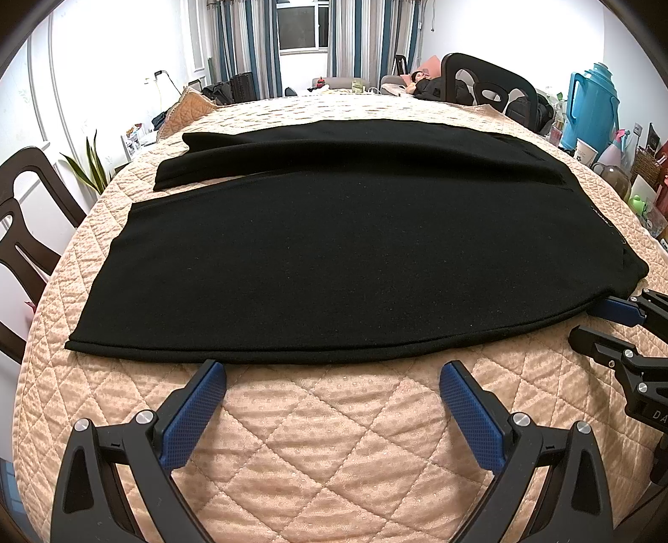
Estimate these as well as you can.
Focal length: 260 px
<question>Based on this photo, what's the distance between point (383, 322) and the quilted peach table cover seen at (335, 440)?</question>
<answer>Looks like 2.4 inches.</answer>
<question>Tell me how far into the scene the quilted peach table cover seen at (335, 440) sits, measured from the camera.</question>
<answer>Maybe 3.6 inches.</answer>
<question>Quick one: depth of point (223, 84)?</question>
<answer>Approximately 102.8 inches.</answer>
